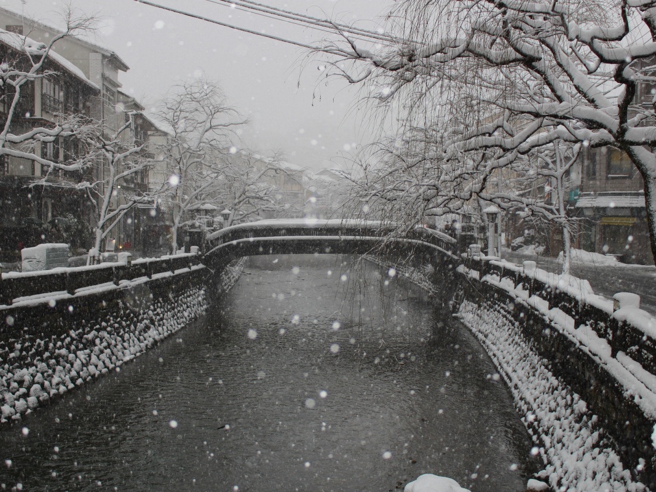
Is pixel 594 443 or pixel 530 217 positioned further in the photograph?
pixel 530 217

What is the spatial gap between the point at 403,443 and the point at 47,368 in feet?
22.9

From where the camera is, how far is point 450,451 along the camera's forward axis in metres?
7.87

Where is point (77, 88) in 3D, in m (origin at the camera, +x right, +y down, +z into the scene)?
(-16.11, -10.09, 30.27)

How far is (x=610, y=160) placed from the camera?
89.3ft

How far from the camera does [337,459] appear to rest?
7.71 m

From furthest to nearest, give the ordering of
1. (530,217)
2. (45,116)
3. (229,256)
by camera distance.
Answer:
(45,116), (229,256), (530,217)

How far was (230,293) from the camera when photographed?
24.1 meters

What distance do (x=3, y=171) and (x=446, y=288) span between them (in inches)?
883

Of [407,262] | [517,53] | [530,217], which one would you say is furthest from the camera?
[530,217]

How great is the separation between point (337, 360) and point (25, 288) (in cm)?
767

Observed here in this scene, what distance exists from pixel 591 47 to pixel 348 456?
22.1 feet

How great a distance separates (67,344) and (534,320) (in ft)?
32.5

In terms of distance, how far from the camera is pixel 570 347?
736 centimetres

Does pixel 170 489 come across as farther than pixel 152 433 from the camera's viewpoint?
No

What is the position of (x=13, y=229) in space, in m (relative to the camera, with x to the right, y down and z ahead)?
(-15.43, -0.83, 23.18)

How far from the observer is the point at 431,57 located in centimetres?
506

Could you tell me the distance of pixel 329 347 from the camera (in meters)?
14.4

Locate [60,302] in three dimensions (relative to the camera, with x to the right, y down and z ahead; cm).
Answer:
(-554, 118, 976)

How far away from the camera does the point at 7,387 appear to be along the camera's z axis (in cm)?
809

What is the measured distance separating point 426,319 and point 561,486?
11811 millimetres

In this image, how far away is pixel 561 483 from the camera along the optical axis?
617cm

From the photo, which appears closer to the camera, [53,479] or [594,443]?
[594,443]
